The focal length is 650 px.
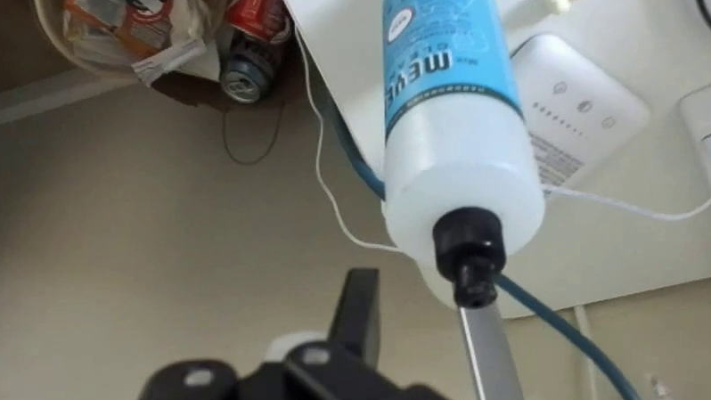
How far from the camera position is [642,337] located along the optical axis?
56.4cm

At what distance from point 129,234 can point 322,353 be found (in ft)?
2.910

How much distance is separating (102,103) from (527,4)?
1.015 metres

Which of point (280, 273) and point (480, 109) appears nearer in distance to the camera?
point (480, 109)

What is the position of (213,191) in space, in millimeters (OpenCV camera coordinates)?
(-196, -10, 939)

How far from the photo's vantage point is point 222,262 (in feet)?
2.750

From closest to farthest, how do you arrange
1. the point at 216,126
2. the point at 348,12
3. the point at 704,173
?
the point at 348,12 → the point at 704,173 → the point at 216,126

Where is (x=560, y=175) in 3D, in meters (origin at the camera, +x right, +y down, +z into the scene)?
(0.144, -0.018, 0.448)

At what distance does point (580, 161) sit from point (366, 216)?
1.257 feet

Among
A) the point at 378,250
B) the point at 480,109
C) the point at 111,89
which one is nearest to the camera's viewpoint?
the point at 480,109

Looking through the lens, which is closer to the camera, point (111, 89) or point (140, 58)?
point (140, 58)

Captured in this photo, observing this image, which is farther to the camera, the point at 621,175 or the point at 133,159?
the point at 133,159

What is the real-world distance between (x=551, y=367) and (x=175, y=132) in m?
0.719

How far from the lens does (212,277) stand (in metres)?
0.829

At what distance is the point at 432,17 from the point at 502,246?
11.8 centimetres

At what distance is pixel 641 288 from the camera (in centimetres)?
58.1

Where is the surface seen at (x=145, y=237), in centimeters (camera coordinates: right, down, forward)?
(-28.4, 5.2, 92.9)

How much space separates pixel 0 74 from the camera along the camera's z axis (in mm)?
1316

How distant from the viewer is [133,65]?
2.576 feet

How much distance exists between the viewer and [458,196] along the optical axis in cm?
23.2

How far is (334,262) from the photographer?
2.501 feet

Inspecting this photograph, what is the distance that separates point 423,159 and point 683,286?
18.03 inches

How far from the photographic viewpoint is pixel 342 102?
42.9 cm
